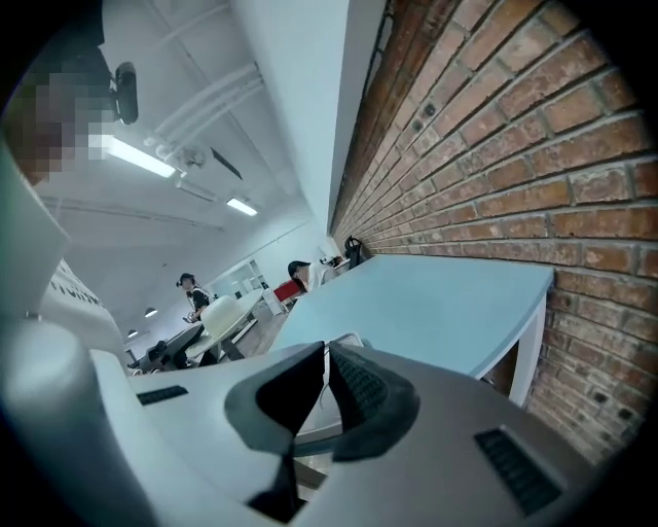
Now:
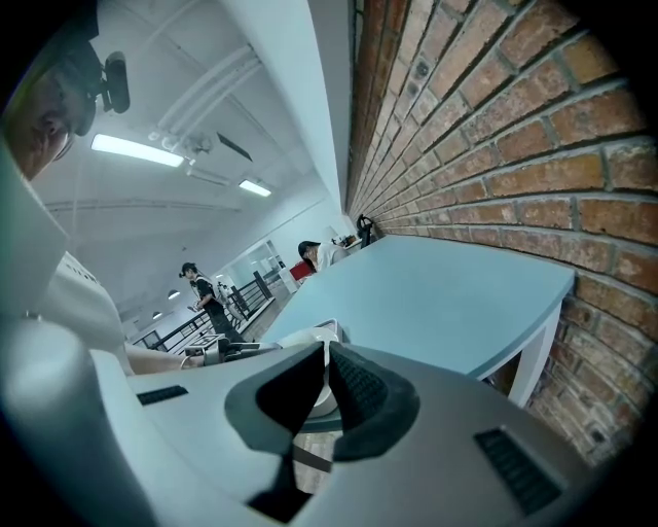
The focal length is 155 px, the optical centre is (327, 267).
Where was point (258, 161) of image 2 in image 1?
[247, 180]
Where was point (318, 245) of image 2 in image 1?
[308, 265]
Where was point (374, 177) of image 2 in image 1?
[367, 201]
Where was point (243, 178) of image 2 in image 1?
[231, 196]
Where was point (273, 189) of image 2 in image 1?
[260, 210]
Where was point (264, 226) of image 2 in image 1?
[248, 246]
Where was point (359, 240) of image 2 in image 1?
[346, 260]
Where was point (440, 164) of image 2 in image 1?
[436, 190]
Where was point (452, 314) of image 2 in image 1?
[462, 313]
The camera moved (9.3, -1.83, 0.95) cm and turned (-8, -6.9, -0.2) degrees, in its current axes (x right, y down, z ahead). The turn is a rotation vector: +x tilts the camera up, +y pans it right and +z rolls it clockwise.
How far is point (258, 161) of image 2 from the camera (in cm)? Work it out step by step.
Same point in image 1: (247, 180)
Lens distortion: too large to triangulate
Depth by eye ≈ 281.7 cm
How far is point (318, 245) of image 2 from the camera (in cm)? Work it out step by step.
Same point in image 1: (308, 265)
Lens distortion: small
With the camera's turn undone = (308, 265) rotated by (8, 6.9, 0.2) degrees = (327, 243)
Shift in x = 327 − 318 = 9 px, too small to triangulate
Depth by eye ≈ 166.7 cm
